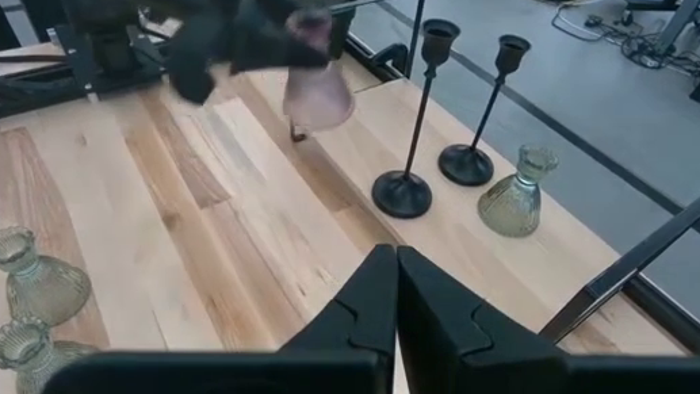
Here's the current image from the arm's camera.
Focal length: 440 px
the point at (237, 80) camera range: 72 centimeters
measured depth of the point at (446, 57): 36 centimeters
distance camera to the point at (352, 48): 79 centimeters
